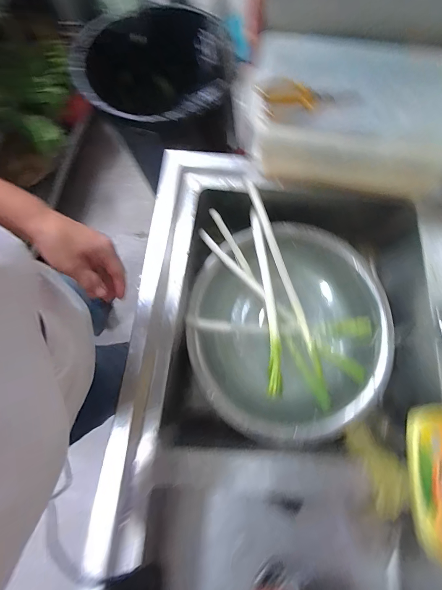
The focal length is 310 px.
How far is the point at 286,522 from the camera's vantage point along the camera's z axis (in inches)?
31.52

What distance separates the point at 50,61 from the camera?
1.045 m

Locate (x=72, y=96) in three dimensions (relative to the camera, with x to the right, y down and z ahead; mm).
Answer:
(-567, -768, 1112)

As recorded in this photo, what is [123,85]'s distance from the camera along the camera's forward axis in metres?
1.111

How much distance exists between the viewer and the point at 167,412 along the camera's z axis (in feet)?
2.742

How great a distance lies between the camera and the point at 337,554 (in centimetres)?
78.3

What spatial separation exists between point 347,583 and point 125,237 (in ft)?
4.659

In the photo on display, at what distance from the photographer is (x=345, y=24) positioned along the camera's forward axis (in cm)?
59.9

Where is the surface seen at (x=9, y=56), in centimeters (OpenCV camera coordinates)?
(-77.3, -87.9, 105.1)

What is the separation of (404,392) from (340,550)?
1.209ft

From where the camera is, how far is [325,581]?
2.612 feet

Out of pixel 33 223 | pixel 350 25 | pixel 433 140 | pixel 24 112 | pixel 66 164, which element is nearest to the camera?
pixel 33 223

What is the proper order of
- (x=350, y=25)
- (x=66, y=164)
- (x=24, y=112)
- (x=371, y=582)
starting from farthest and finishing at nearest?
(x=66, y=164) > (x=24, y=112) > (x=371, y=582) > (x=350, y=25)

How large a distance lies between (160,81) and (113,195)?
0.624m

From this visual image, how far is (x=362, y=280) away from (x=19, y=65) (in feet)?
4.556

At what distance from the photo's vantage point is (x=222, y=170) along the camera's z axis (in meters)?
0.678

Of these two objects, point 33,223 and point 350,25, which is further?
point 350,25

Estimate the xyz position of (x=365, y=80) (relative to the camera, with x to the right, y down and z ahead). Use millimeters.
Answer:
(303, -447, 538)

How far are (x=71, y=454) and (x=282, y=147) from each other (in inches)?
28.47

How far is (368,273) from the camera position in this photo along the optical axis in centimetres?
75.7

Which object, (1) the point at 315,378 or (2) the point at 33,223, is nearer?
(2) the point at 33,223

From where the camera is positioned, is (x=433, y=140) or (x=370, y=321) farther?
(x=370, y=321)

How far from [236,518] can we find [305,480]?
0.325m
